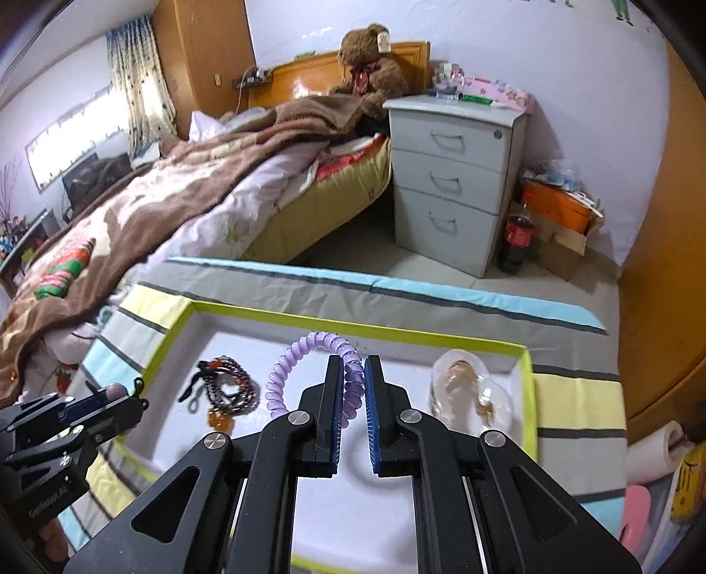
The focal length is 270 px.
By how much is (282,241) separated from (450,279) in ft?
1.98

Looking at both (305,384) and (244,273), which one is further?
(244,273)

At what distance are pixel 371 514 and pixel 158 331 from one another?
271 mm

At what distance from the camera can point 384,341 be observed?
0.19 meters

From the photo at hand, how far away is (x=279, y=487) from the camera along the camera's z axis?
0.169 feet

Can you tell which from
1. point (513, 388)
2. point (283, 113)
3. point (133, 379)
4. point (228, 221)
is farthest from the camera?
point (283, 113)

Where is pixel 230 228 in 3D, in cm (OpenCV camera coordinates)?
(-26.0, -14.5, 53.2)

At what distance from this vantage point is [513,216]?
2.625ft

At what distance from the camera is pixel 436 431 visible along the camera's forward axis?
0.233ft

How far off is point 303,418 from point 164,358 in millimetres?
187

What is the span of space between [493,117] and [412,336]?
70.5 centimetres

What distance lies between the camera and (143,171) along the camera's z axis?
125.0 cm

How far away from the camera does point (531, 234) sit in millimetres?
777

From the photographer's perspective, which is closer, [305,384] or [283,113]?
[305,384]

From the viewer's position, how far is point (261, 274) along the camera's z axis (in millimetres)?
283

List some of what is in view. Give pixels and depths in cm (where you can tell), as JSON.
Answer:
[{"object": "dark beaded necklace", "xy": [229, 388]}, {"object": "bed", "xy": [177, 185], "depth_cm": 77.7}, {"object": "orange box", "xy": [555, 207], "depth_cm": 73.2}, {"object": "cola bottle", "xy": [516, 238], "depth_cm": 79.9}, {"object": "purple coil bracelet", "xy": [309, 366]}]

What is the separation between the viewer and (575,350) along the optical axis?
174 millimetres

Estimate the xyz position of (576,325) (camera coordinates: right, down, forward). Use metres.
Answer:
(0.213, 0.028, 0.190)
